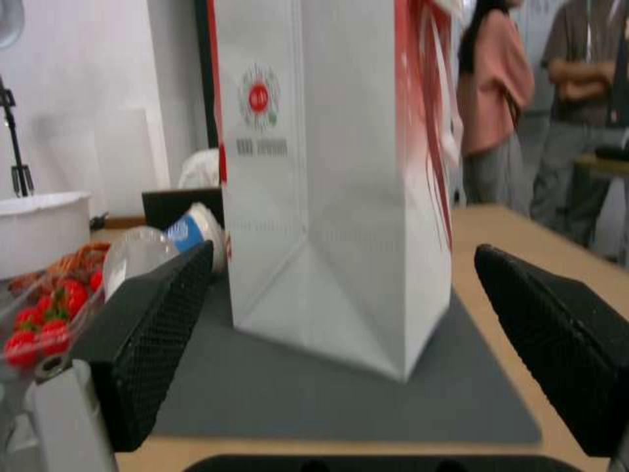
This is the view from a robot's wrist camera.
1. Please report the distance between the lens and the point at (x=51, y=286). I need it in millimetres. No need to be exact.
453 mm
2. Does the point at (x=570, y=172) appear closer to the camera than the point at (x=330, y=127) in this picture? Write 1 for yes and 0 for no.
0
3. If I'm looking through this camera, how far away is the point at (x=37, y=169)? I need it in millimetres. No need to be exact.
882 mm
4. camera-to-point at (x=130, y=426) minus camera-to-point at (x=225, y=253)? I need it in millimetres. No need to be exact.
-406 mm
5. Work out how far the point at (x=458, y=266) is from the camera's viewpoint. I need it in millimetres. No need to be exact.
448 mm
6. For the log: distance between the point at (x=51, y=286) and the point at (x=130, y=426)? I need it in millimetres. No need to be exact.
512 mm
